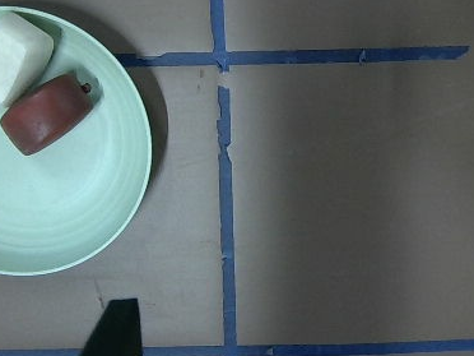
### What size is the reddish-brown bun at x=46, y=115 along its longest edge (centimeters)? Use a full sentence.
The estimate for the length of the reddish-brown bun at x=46, y=115 is 6.1 centimeters.

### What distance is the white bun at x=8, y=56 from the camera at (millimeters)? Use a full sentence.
The estimated depth of the white bun at x=8, y=56 from the camera is 395 millimeters.

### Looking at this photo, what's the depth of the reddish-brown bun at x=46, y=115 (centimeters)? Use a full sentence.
The camera sees the reddish-brown bun at x=46, y=115 at a depth of 40.5 centimeters.

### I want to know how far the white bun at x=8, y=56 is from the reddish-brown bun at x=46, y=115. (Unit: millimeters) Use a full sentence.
From the white bun at x=8, y=56 to the reddish-brown bun at x=46, y=115 it is 46 millimeters.

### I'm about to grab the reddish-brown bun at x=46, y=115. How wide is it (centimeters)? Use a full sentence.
A gripper closing on the reddish-brown bun at x=46, y=115 needs an opening of about 3.5 centimeters.

